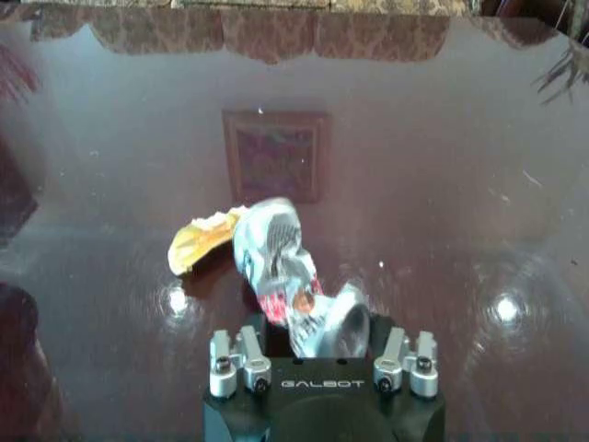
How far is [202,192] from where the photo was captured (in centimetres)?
28.8

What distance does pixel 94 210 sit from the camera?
0.272 metres

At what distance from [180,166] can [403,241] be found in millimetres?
225

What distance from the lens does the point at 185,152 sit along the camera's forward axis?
318 millimetres

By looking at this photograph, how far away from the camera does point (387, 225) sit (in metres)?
0.273

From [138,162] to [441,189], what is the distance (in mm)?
311

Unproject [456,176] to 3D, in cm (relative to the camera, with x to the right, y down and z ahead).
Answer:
(16.8, -3.9, 31.2)

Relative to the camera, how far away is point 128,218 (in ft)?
0.883

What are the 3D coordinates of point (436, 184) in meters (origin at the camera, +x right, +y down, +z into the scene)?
(0.143, -0.032, 0.305)

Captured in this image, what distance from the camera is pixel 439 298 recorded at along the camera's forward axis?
231 millimetres

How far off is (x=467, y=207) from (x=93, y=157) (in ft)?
1.242

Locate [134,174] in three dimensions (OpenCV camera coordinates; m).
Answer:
(-0.162, -0.039, 0.299)

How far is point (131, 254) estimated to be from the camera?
248 mm

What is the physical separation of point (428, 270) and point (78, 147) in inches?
14.11

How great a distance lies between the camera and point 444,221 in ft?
0.916

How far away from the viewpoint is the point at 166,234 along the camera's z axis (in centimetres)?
26.1
